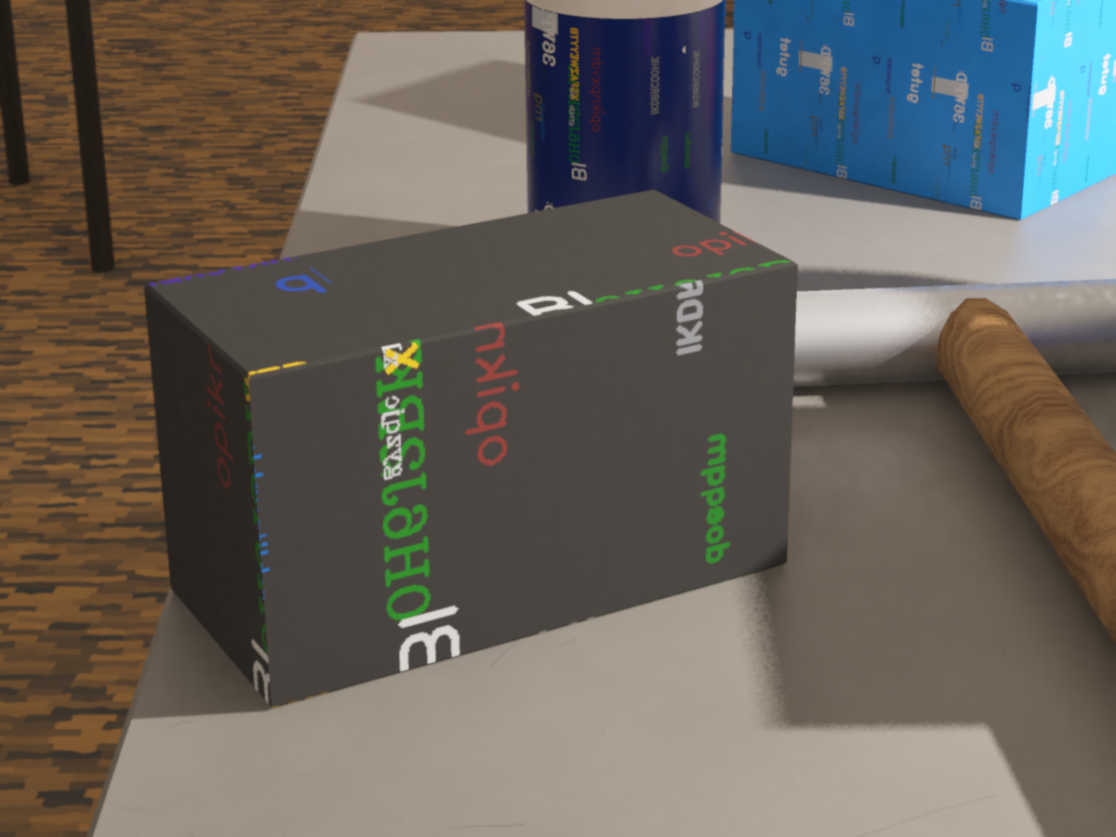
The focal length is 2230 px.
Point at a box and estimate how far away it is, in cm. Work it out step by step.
Position in the image: (470, 434)
Edges: (163, 504), (792, 387)
Span in pixels = √((792 - 163)² + (504 - 387)²) = 640 px
Physical span ≈ 14.5 cm
Depth = focal length × physical span / span in pixels = 2230 × 14.5 / 640 = 50.5 cm
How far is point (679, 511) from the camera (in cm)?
50.5
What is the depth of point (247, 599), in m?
0.468
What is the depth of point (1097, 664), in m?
0.484
